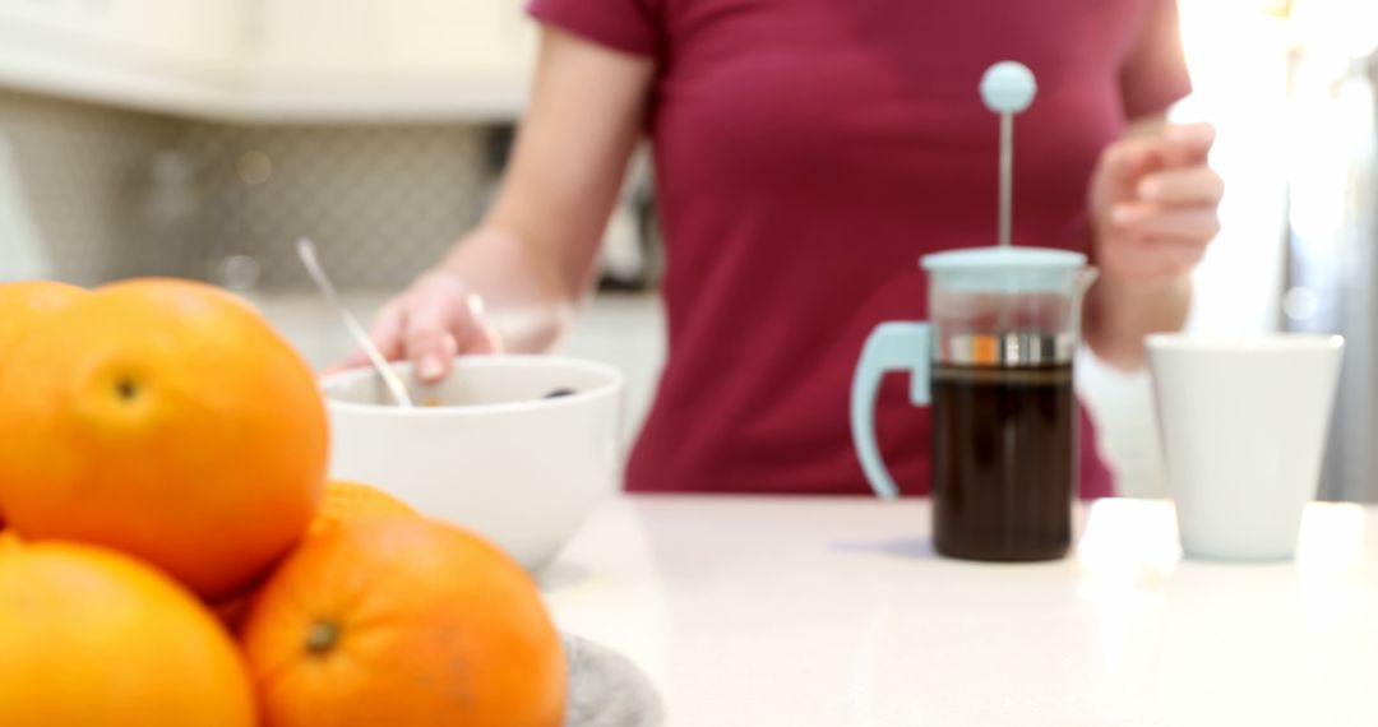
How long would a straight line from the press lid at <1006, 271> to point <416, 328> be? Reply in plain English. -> approx 28.3 centimetres
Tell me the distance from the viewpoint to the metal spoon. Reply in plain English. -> I'd say 104.2 centimetres.
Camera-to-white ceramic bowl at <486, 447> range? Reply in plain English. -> The camera is 97.4 centimetres from the white ceramic bowl at <486, 447>.
